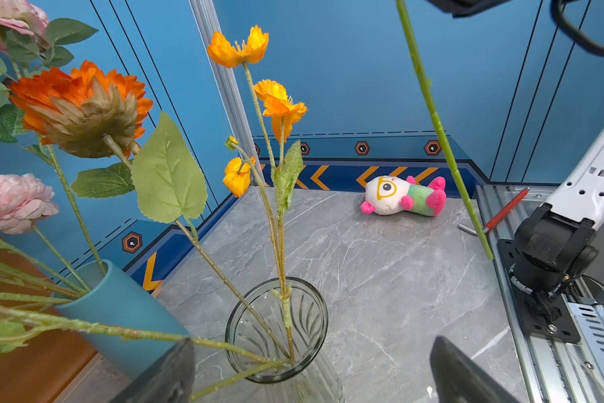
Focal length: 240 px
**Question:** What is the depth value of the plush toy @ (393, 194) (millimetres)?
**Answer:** 600 millimetres

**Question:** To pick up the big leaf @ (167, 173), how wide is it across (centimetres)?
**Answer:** 6.0 centimetres

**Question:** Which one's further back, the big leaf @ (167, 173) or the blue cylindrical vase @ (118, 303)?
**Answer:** the blue cylindrical vase

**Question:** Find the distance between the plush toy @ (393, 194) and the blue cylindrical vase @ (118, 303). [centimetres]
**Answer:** 55.5 centimetres

